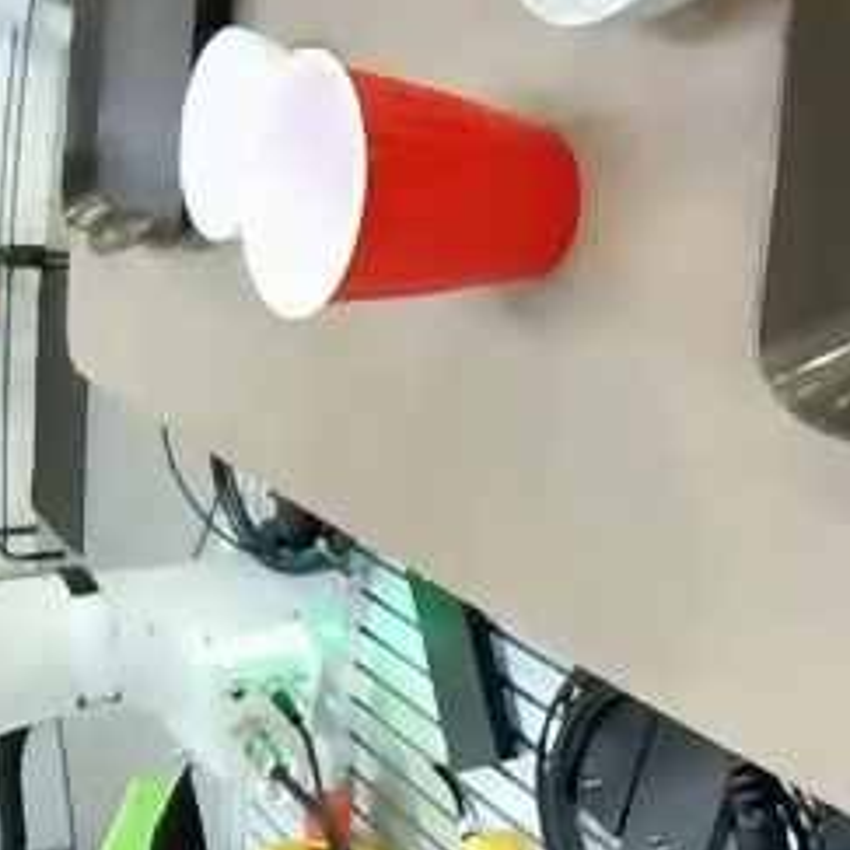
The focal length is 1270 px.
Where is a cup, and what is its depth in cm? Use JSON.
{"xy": [390, 187], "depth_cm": 42.0}
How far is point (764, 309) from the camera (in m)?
0.38
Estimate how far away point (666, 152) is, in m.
0.45
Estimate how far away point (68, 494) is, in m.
3.91
